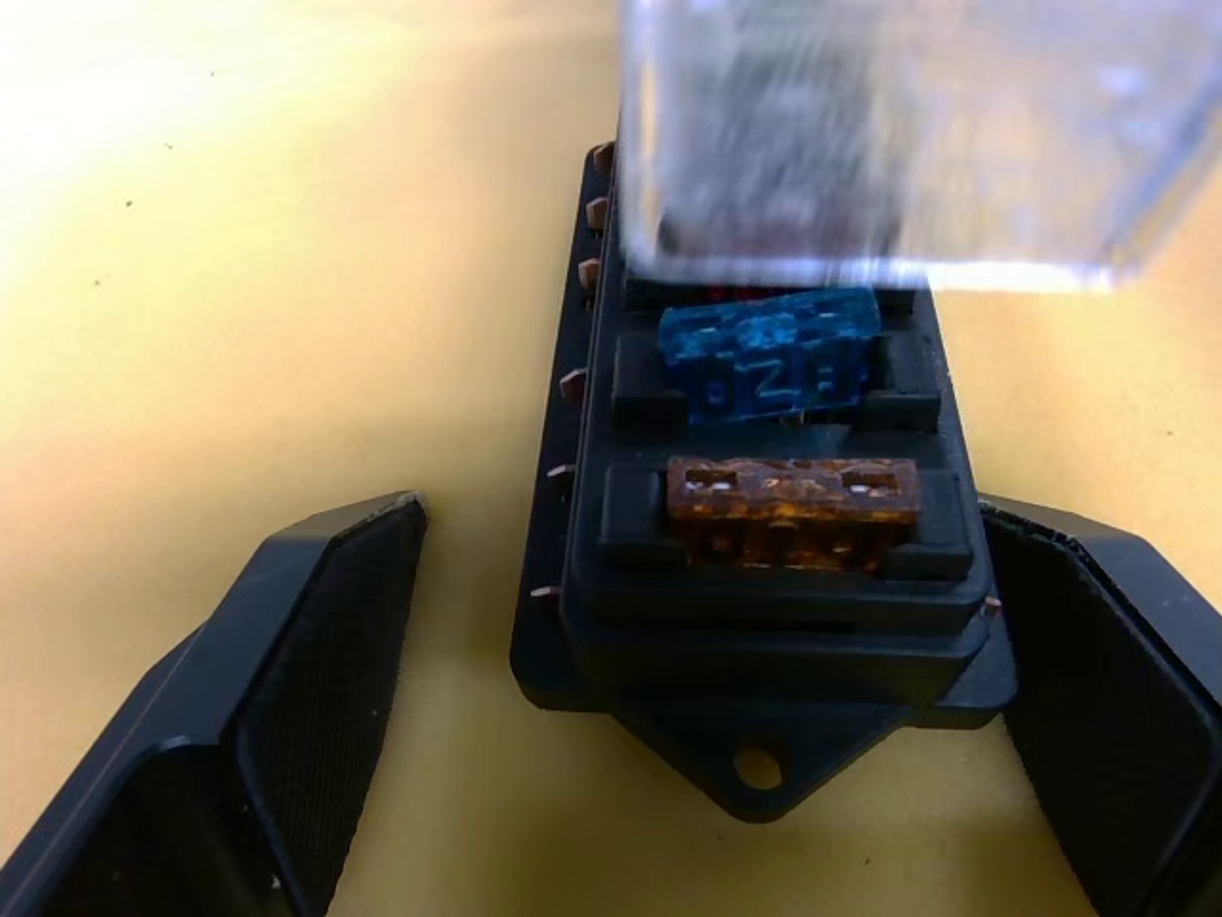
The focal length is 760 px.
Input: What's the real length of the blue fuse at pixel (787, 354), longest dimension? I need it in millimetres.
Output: About 21 millimeters.
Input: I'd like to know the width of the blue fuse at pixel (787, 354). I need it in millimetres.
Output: About 12 millimeters.
